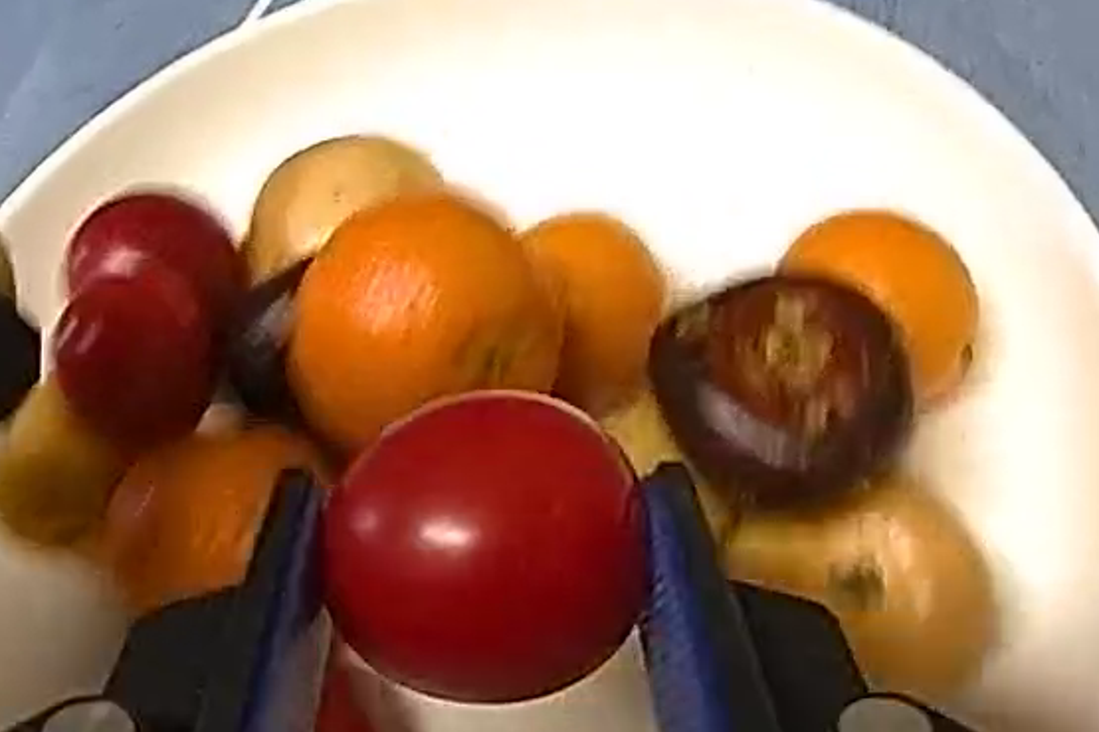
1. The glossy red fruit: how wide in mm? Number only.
30
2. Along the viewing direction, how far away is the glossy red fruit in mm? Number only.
104
